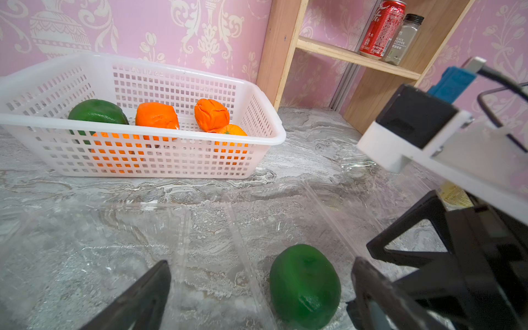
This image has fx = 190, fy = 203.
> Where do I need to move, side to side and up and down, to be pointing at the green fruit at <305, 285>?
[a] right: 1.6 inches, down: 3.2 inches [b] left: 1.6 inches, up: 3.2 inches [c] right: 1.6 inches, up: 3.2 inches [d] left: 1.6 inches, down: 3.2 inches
a
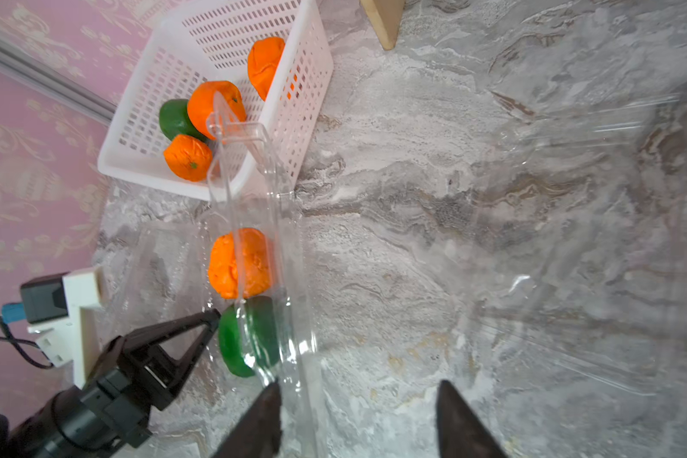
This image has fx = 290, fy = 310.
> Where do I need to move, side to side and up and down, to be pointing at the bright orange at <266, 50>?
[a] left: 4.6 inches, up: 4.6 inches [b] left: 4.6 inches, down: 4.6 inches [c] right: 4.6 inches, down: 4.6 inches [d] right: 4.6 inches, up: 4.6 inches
a
